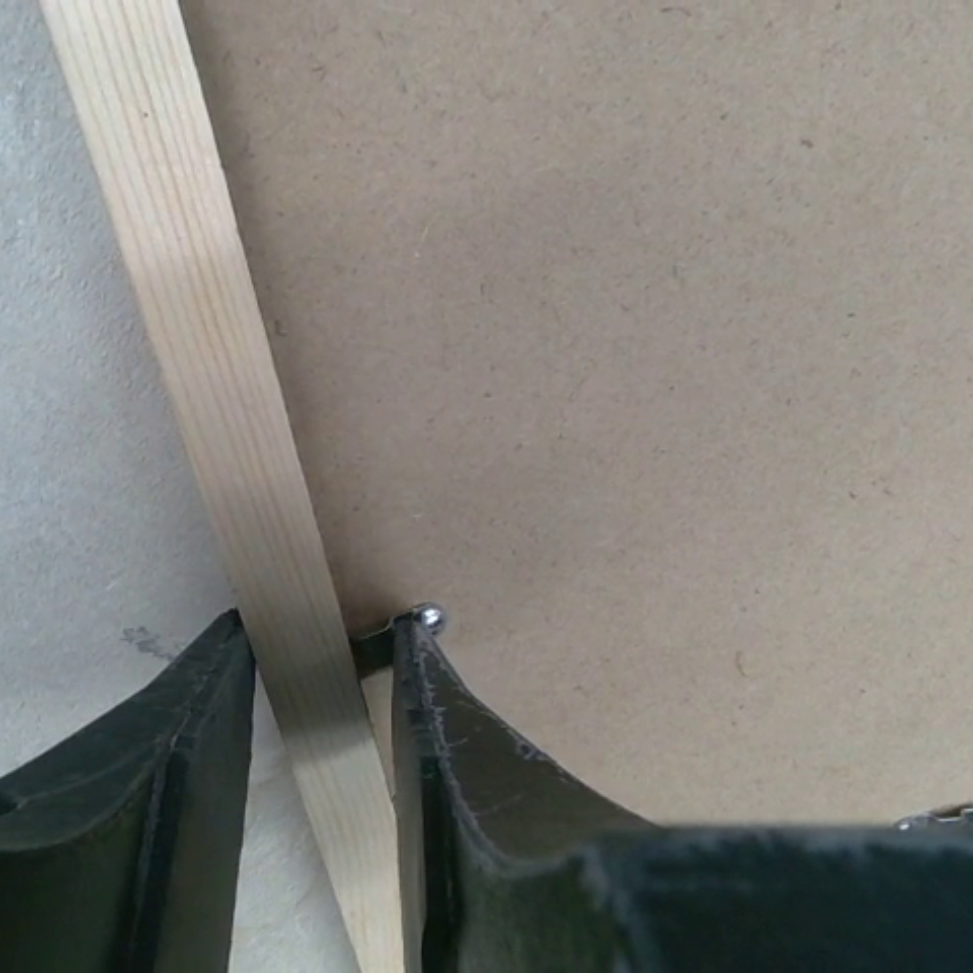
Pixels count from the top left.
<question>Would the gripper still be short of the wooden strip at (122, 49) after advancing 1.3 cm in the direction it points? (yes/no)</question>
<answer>yes</answer>
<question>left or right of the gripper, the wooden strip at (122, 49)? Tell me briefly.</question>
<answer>Relative to my fingers, the wooden strip at (122, 49) is on my left.</answer>
